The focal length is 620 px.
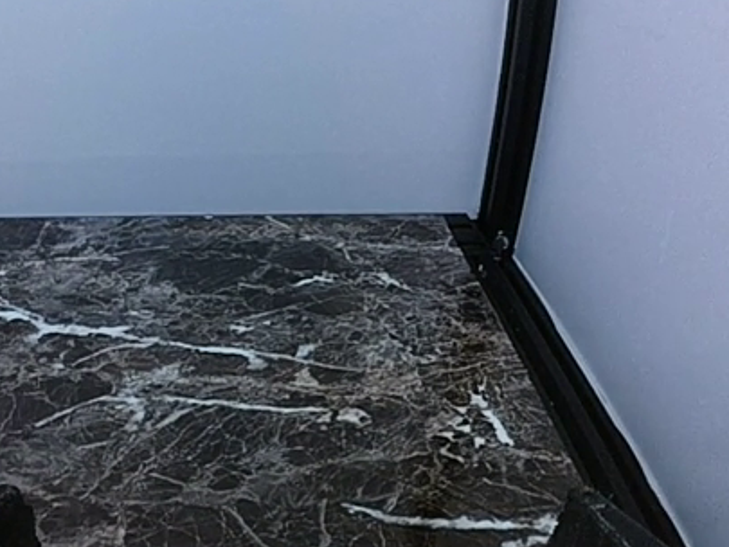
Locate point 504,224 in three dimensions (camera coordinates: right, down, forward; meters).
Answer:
(0.124, -0.042, 0.533)

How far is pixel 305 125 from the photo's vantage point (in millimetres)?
479

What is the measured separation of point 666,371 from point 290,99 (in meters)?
0.333

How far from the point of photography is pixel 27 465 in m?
0.250

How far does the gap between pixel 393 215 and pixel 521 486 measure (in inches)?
10.70

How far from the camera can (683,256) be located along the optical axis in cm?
31.3

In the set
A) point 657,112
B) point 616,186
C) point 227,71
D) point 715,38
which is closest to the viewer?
point 715,38

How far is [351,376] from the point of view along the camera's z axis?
13.03 inches

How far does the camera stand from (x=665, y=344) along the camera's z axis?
1.077 feet

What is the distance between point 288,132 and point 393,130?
0.086m

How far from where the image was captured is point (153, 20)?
16.22 inches

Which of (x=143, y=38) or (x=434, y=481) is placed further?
(x=143, y=38)

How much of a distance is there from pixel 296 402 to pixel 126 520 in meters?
0.107

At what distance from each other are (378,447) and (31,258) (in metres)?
0.281

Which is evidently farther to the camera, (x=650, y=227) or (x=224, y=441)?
(x=650, y=227)

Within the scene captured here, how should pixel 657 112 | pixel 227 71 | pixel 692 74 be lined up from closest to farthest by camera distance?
pixel 692 74
pixel 657 112
pixel 227 71

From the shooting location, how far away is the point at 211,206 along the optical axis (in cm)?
50.0

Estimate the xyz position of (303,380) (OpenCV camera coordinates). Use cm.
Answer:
(-3.2, 5.7, 32.5)

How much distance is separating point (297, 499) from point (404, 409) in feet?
0.258

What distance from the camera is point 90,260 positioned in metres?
0.403

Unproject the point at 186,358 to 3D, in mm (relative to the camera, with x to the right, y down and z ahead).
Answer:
(-97, 48, 329)

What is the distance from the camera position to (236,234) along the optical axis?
451mm
